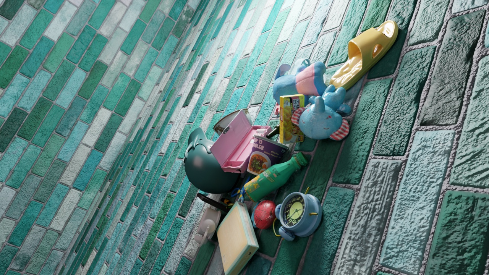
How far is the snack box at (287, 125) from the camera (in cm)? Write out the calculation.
Edges: (292, 94), (291, 143)
True span across the view ≈ 15.3 cm
Apparent span = √((292 - 291)² + (143 - 94)²) = 49 px
Focal length ≈ 350 px
Distance from the camera = focal length × true span / apparent span = 350 × 15.3 / 49 = 109.3 cm
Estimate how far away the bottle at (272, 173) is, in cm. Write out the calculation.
Edges: (247, 195), (305, 156)
True span across the view ≈ 21.5 cm
Apparent span = √((305 - 247)² + (195 - 156)²) = 70 px
Distance from the camera = focal length × true span / apparent span = 350 × 21.5 / 70 = 107.5 cm
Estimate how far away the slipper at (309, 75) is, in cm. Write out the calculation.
Edges: (288, 73), (324, 73)
True span across the view ≈ 12.9 cm
Apparent span = 324 - 288 = 36 px
Distance from the camera = focal length × true span / apparent span = 350 × 12.9 / 36 = 125.4 cm
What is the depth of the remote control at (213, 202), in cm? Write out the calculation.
Edges: (196, 194), (229, 210)
True span across the view ≈ 12.7 cm
Apparent span = √((229 - 196)² + (210 - 194)²) = 37 px
Distance from the camera = focal length × true span / apparent span = 350 × 12.7 / 37 = 120.1 cm
